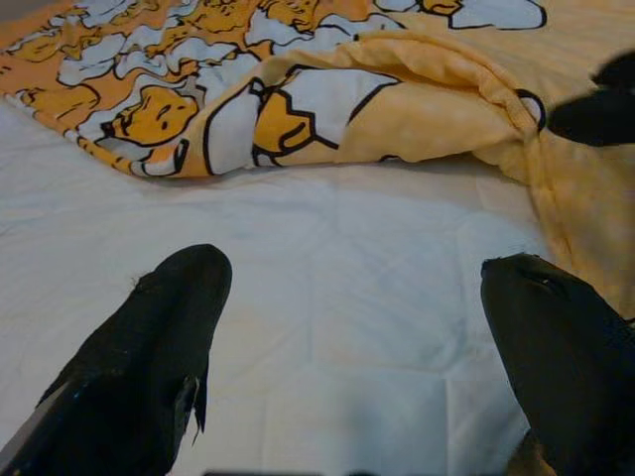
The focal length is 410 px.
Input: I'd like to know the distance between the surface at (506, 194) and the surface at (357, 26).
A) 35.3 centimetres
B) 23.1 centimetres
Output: A
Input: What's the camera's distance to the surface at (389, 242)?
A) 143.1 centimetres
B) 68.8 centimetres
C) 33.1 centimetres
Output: C
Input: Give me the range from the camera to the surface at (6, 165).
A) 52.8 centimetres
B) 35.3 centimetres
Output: A
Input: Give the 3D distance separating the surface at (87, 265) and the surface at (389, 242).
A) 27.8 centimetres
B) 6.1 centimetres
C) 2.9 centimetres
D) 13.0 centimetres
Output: A
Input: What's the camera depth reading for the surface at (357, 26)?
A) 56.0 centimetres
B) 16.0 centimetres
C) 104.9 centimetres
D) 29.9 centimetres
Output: A
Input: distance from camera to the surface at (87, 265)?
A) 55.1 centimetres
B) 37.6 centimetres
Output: B
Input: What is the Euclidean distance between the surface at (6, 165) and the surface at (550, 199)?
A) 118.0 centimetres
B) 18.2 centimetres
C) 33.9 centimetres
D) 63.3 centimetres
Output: D
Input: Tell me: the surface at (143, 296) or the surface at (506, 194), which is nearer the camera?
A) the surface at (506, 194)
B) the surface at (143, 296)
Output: B
